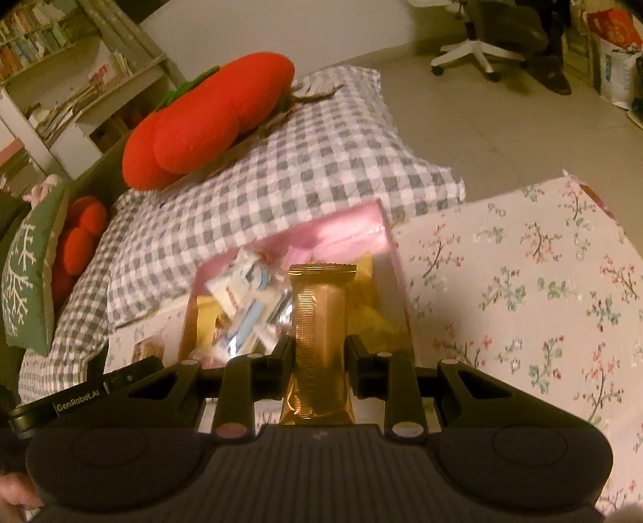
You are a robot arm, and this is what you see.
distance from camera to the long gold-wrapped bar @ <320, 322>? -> Approximately 0.132 m.
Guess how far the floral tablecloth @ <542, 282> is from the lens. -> Approximately 0.226 m.
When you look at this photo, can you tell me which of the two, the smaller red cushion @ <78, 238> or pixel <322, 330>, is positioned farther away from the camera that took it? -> The smaller red cushion @ <78, 238>.
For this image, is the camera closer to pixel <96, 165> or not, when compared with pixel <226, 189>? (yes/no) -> No.
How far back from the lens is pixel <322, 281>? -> Approximately 0.136 m.
